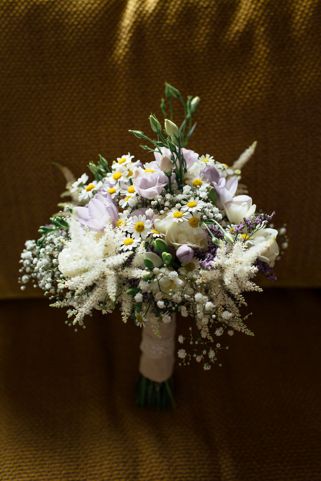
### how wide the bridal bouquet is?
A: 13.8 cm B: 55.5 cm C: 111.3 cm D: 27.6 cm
D

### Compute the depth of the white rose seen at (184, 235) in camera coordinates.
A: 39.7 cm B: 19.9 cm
A

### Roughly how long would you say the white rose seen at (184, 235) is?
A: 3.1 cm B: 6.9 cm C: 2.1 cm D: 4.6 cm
D

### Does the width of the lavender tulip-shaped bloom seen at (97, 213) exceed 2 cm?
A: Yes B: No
A

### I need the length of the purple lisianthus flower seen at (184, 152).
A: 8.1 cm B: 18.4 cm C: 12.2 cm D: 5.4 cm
D

